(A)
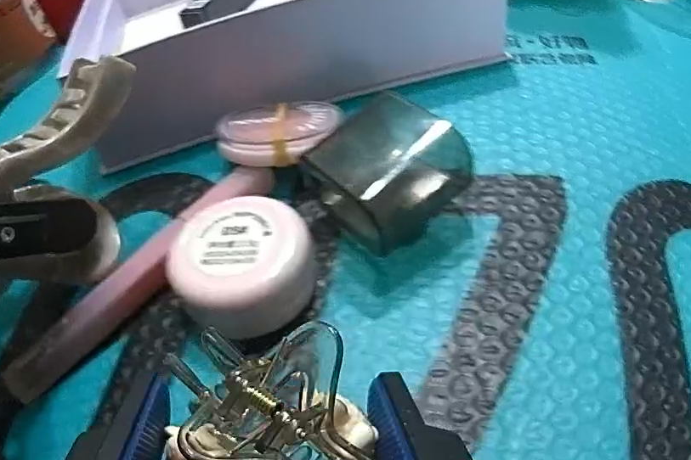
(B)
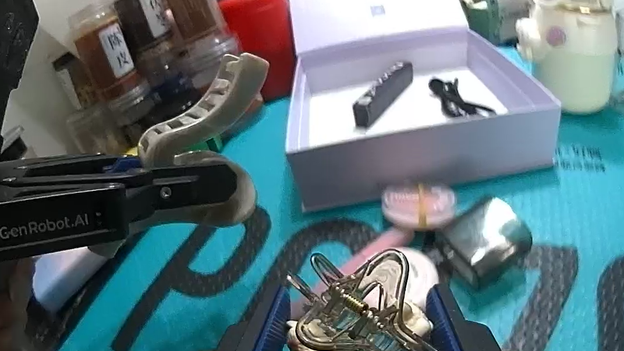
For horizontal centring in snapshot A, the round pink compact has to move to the right.
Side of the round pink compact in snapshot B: right.
